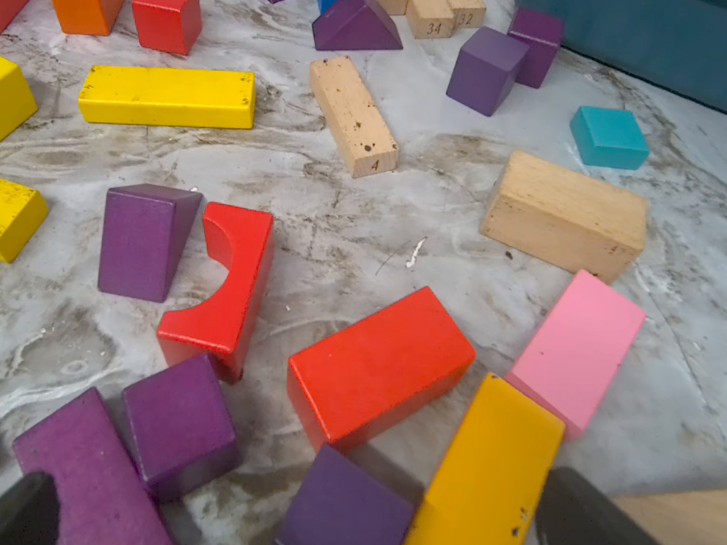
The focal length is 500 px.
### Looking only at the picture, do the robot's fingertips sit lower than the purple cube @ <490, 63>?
Yes.

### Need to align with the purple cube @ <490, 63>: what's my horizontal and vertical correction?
For the TCP to aim directly at the purple cube @ <490, 63>, the required in-plane correction is 99mm right and 37mm up.

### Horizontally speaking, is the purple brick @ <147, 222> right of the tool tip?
No.

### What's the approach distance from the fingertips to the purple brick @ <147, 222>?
Projected onto the approach axis, the distance from the fingertips to the purple brick @ <147, 222> comes to 115mm.

